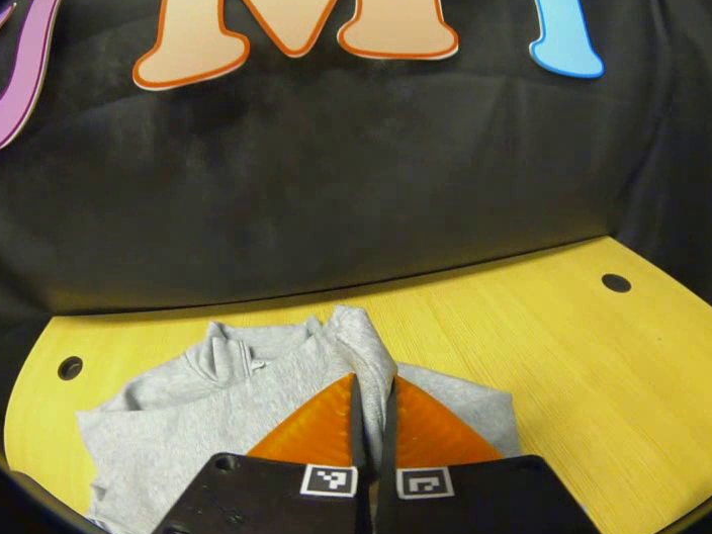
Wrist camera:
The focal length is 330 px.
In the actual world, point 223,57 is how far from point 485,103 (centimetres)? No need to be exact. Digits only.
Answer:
29
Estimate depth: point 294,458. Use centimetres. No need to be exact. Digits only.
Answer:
8
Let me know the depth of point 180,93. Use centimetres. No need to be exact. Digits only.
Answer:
24
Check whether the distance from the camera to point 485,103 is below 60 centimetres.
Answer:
yes
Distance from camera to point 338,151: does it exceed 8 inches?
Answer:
yes
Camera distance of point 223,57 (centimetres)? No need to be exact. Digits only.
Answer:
23
